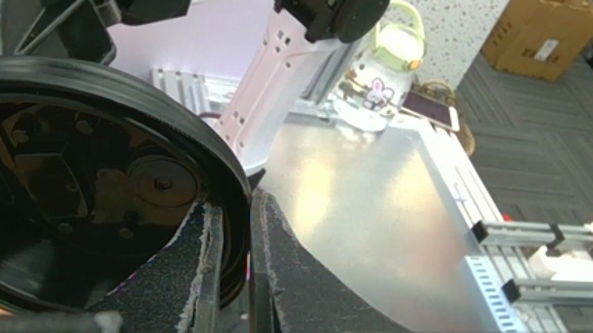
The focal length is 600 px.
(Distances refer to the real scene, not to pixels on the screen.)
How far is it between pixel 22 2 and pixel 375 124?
0.898 meters

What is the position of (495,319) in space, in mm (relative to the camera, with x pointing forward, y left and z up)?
(891, -279, -216)

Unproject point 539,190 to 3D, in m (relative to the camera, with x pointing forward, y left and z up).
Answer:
(2.748, -1.060, -0.102)

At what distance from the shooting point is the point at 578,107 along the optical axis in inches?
138.57

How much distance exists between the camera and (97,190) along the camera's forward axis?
0.158 m

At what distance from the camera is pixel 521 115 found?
3.175 meters

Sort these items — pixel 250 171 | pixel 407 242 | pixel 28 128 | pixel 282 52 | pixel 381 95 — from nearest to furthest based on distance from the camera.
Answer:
1. pixel 28 128
2. pixel 282 52
3. pixel 250 171
4. pixel 407 242
5. pixel 381 95

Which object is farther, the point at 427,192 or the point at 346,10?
the point at 427,192

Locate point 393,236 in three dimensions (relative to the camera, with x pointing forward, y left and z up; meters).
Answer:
(0.927, -0.143, -0.104)

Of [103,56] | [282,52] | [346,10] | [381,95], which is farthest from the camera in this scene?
[381,95]

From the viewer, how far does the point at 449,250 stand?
95.9cm

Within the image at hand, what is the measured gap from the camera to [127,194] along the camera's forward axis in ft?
0.517

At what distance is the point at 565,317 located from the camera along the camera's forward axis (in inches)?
38.00

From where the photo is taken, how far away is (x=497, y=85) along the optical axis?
10.864 feet

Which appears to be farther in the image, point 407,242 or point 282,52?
point 407,242

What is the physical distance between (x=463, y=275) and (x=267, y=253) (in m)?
0.879

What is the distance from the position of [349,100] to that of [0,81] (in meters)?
0.940

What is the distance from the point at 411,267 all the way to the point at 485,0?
208.1 cm

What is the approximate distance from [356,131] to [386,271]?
0.938 feet

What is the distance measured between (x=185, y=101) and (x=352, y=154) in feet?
0.955

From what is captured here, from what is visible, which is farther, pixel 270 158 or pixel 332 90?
pixel 332 90

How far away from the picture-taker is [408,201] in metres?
0.997

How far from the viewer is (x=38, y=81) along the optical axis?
118 millimetres
